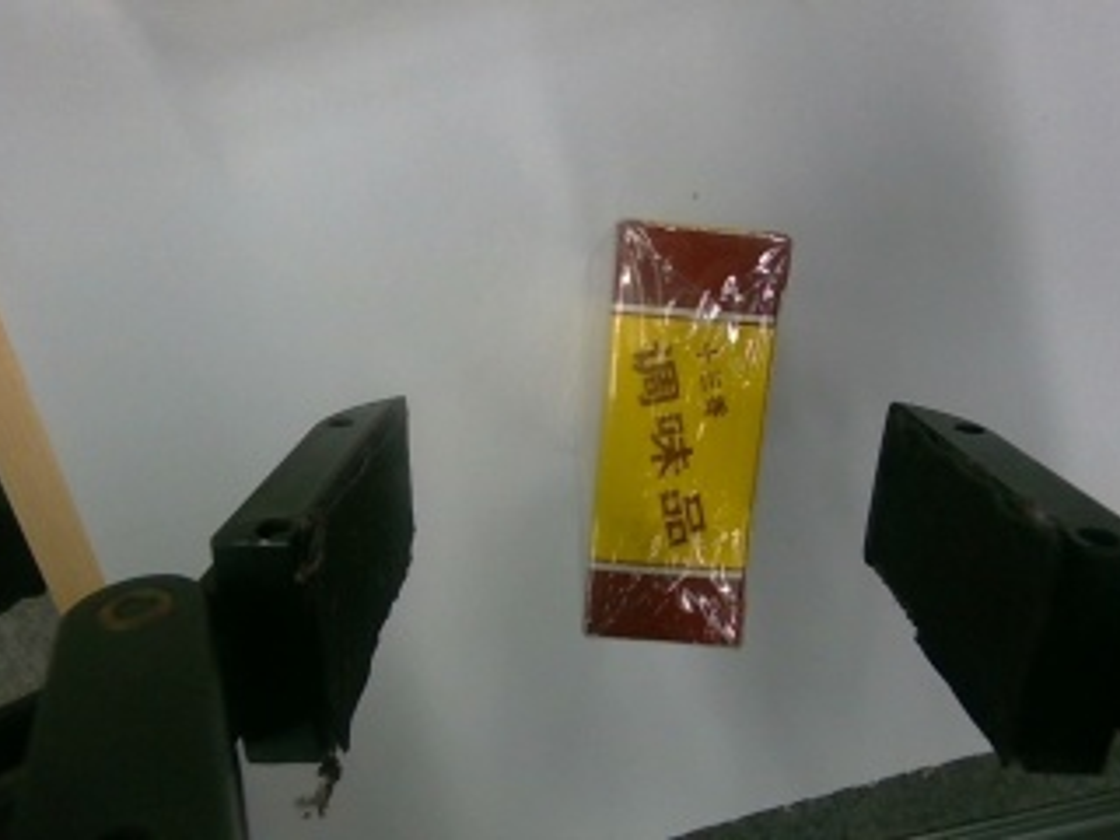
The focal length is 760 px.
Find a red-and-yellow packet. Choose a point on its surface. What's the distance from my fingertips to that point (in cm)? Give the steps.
Where the fingertips would meet: at (625, 463), depth ≈ 11.2 cm
Red-and-yellow packet: at (656, 512), depth ≈ 10.7 cm
Forward = object depth - fingertip depth = 10.7 - 11.2 = -0.5 cm
Right of the fingertips ≈ 0.4 cm
Down from the fingertips ≈ 0.7 cm
Total distance = sqrt(forward^2 + right^2 + down^2) = sqrt((-0.5)^2 + 0.4^2 + 0.7^2) = 0.9 cm
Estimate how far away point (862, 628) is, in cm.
24.5
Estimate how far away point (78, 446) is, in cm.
22.9
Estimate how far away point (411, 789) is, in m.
0.254
